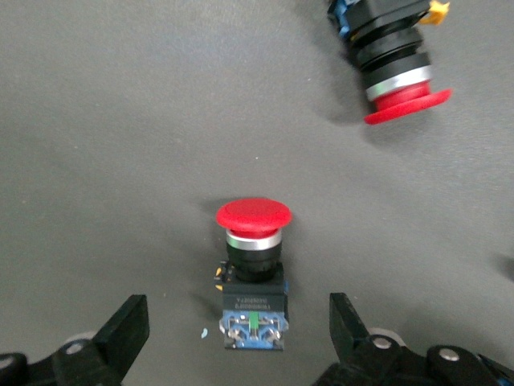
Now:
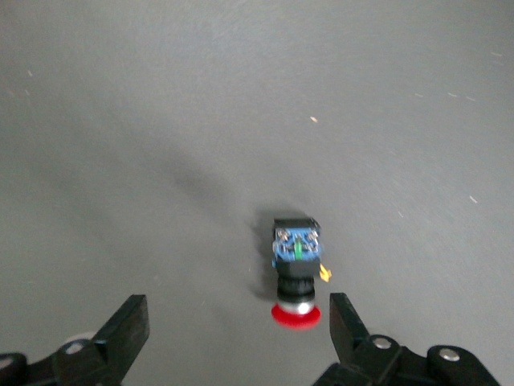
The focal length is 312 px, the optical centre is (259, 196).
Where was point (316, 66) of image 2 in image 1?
out of view
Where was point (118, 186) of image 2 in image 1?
[89, 16]
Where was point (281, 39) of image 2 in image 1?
out of view
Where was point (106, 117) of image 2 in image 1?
out of view
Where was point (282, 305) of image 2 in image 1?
[381, 86]
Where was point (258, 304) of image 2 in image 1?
[340, 132]
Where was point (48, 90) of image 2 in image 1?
out of view
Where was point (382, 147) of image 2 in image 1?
out of view
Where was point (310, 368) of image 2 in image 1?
[450, 214]
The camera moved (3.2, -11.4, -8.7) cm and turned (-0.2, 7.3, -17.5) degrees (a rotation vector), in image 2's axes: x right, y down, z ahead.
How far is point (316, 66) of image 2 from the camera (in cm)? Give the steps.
Match in image 1: out of view, so can't triangulate
Estimated depth ≈ 22.3 cm
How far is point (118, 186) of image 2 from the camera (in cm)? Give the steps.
Match in image 1: (89, 16)
Lens distortion: small
Without the rotation = (89, 16) rotated by (0.2, -7.3, 17.5) degrees = (103, -50)
Parallax in y = -50 - 186 = -236 px
Pixels from centre = -50 - 196 = -246 px
Depth = (focal length * move down - pixels from centre * move ahead) / parallax = (312 * (-11.4) - (-246) * (-8.7)) / (-236) = (-3556.8 - 2140.2) / (-236) = -5697 / (-236) = 24.1 cm
